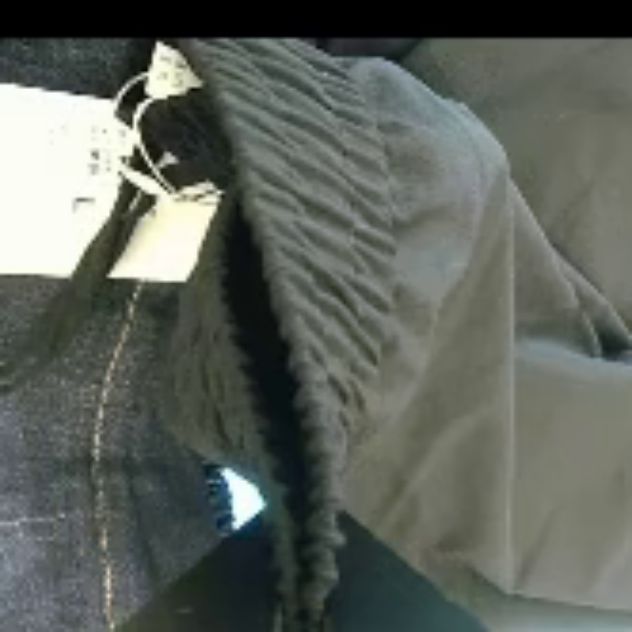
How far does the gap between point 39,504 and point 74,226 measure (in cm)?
8.4

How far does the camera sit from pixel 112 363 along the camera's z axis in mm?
279

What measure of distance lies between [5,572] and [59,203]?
0.356ft

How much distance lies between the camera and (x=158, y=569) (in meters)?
0.288

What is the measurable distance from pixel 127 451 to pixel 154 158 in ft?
0.301

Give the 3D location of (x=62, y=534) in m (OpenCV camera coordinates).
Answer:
(-0.077, 0.067, 0.273)

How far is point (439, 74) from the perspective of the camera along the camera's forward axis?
34.5cm

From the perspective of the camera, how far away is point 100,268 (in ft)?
0.875

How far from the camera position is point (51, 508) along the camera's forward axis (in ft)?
0.894

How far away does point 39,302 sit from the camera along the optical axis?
0.261m

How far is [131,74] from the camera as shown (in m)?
0.260

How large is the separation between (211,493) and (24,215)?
0.363ft

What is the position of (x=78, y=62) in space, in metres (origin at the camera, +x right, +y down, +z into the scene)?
(-0.065, -0.069, 0.251)

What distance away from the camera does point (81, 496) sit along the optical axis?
0.913 ft

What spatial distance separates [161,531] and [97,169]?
0.116 meters

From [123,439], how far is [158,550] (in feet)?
0.124

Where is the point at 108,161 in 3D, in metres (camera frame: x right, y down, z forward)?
(-0.059, -0.044, 0.260)

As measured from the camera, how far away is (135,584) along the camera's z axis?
282mm
